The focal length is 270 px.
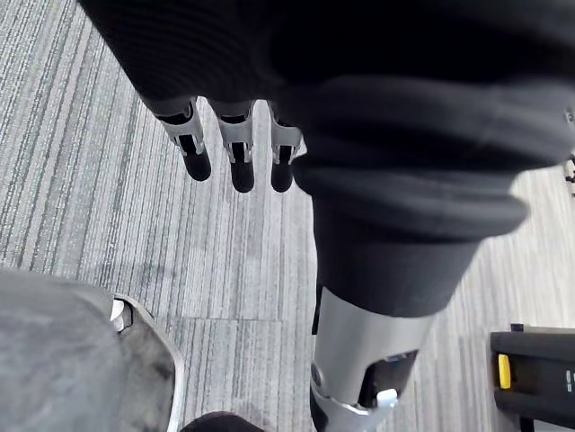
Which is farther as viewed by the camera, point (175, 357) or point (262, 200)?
point (262, 200)

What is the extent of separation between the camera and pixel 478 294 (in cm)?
110.6

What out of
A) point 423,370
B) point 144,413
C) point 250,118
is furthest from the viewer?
point 423,370

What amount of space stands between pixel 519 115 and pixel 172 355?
1.377 feet

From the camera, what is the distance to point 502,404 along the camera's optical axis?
1.031 metres

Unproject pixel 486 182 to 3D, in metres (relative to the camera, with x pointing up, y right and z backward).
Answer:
(0.008, 0.038, -0.053)

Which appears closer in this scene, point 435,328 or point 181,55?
point 181,55

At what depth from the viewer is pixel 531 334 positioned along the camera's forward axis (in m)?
1.020

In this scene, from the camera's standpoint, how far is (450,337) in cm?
89.1

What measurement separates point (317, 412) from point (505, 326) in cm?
153.4

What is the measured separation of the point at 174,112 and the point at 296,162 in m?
0.066

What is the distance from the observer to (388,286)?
6.0 centimetres

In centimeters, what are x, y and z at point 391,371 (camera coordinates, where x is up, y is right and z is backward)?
(-3.9, 2.6, -7.1)

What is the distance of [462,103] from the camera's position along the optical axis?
45mm

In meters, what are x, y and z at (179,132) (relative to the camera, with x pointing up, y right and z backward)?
(0.044, -0.055, -0.129)

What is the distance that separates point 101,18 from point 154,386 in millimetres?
393

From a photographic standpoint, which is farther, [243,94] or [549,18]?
[243,94]

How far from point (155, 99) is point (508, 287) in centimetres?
169.7

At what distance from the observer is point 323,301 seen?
0.236 ft

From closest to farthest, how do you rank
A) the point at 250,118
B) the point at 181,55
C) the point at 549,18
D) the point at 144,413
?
the point at 549,18, the point at 181,55, the point at 250,118, the point at 144,413

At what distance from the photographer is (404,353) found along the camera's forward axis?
0.225 ft

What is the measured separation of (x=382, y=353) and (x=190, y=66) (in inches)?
3.35

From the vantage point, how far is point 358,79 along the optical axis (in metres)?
0.048
